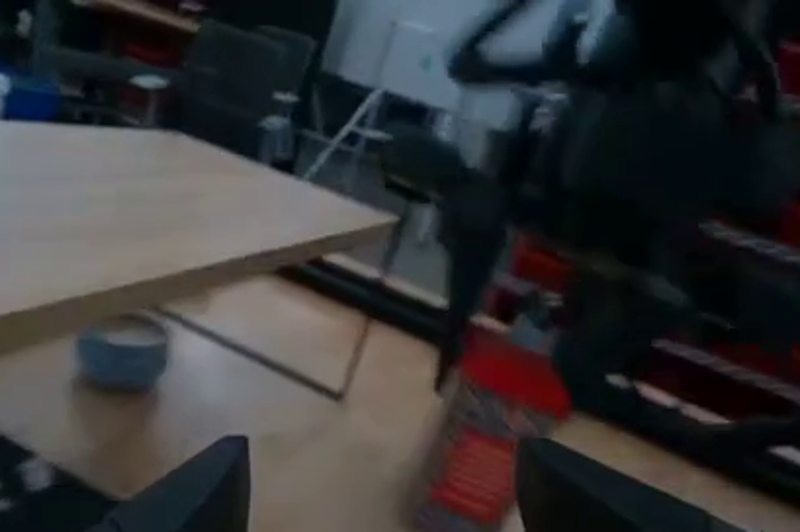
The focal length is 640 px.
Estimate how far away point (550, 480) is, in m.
0.092
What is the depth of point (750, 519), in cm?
52.4
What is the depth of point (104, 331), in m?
0.415
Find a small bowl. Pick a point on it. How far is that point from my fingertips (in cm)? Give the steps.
Where the fingertips would meet: at (385, 468), depth ≈ 11.0 cm
Small bowl: at (124, 343), depth ≈ 41.1 cm
Forward = object depth − fingertip depth = 41.1 − 11.0 = 30.1 cm
Right of the fingertips ≈ -14.2 cm
Down from the fingertips ≈ -2.8 cm
Straight-line distance = √(forward² + right² + down²) = √(30.1² + (-14.2)² + (-2.8)²) = 33.4 cm
